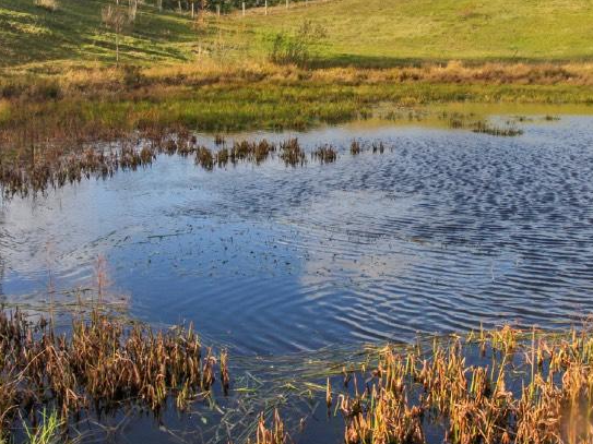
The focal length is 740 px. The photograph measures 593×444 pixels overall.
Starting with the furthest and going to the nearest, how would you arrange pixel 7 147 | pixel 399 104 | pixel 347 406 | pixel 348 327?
pixel 399 104
pixel 7 147
pixel 348 327
pixel 347 406

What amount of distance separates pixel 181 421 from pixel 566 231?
9625 millimetres

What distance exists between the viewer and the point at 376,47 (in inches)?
2870

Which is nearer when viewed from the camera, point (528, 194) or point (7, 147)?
point (528, 194)

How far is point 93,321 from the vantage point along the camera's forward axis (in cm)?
971

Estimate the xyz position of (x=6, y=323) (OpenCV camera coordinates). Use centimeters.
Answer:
(-354, 123, 948)

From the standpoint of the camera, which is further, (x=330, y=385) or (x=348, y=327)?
(x=348, y=327)

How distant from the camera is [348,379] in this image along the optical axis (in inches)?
330

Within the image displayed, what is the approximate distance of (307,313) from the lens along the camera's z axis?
417 inches

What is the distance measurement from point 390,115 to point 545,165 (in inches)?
613

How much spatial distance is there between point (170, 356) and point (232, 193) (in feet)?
35.1

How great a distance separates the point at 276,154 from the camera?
24893 millimetres

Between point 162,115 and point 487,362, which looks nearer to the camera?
point 487,362

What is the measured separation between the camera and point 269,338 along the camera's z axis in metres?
9.71

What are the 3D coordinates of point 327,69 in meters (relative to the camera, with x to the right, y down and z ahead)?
(2.20, -10.95, 52.78)

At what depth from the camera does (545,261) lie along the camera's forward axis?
12.7 metres

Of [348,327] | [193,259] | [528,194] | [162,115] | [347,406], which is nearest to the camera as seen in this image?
[347,406]

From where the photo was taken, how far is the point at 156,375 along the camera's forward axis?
26.5ft

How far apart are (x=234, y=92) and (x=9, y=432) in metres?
36.0

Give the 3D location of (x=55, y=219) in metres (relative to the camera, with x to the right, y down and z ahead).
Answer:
(-5.06, -0.06, 16.13)

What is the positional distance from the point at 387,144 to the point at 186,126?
31.5 feet

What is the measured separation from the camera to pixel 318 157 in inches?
950

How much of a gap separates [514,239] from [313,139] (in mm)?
15955
